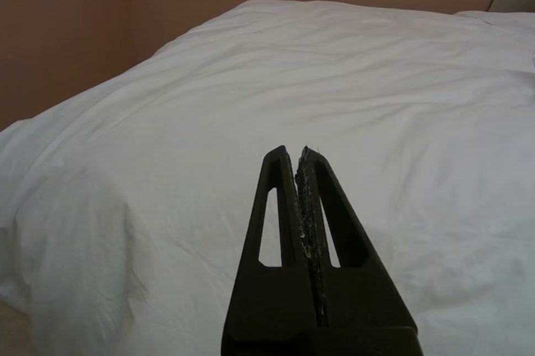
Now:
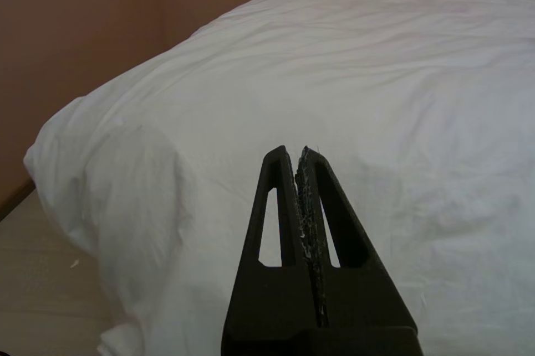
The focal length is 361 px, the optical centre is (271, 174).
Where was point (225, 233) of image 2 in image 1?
[185, 305]
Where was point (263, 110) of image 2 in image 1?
[233, 154]
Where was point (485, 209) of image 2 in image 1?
[485, 276]
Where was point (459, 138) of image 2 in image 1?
[455, 192]
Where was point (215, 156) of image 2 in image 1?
[174, 210]
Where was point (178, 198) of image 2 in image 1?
[128, 261]
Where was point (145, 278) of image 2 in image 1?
[87, 352]
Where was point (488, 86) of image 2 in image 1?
[482, 129]
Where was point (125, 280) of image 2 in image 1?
[62, 352]
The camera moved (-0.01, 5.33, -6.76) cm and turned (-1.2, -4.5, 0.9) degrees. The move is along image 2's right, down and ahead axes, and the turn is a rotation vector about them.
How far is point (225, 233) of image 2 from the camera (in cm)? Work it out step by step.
In image 1: (185, 305)
Lens distortion: small
Corrected for the turn = (185, 305) rotated by (1.2, 4.5, -0.9) degrees = (217, 296)
Parallax in y = 296 − 233 = 63 px
Pixels from centre = 296 − 174 = 122 px
Depth = (focal length × move down − pixels from centre × move ahead) ÷ parallax = (361 × 5.33 − 122 × (-6.76)) ÷ 63 = (1924.13 − (-824.72)) ÷ 63 = 2748.85 ÷ 63 = 43.6 cm
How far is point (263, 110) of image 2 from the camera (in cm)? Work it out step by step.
In image 1: (233, 154)
Lens distortion: small
Corrected for the turn = (233, 154) rotated by (1.2, 4.5, -0.9) degrees = (261, 147)
Parallax in y = 147 − 110 = 37 px
Pixels from centre = 147 − 174 = -27 px
Depth = (focal length × move down − pixels from centre × move ahead) ÷ parallax = (361 × 5.33 − (-27) × (-6.76)) ÷ 37 = (1924.13 − 182.52) ÷ 37 = 1741.61 ÷ 37 = 47.1 cm
